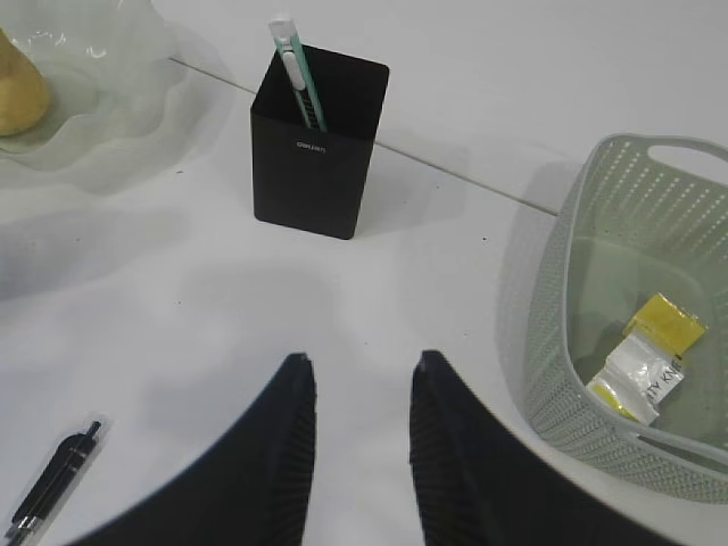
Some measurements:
<question>What forward distance along the gripper's axis separates the fingertips from the basket at pixel [603, 307]? (in centimetres) Round it. Don't use digits.</question>
<answer>twenty-four centimetres</answer>
<question>From the fingertips, how would one move along the gripper's axes to arrive at the pear at pixel [17, 96]? (in centimetres) Round it. Don't use digits.</question>
<answer>left by twenty-three centimetres, up by one centimetre and forward by thirty-one centimetres</answer>
<question>For this image, determine the depth of the pen holder at pixel [316, 148]. (in centimetres) Round it. Don't use digits.</question>
<answer>thirty-four centimetres</answer>
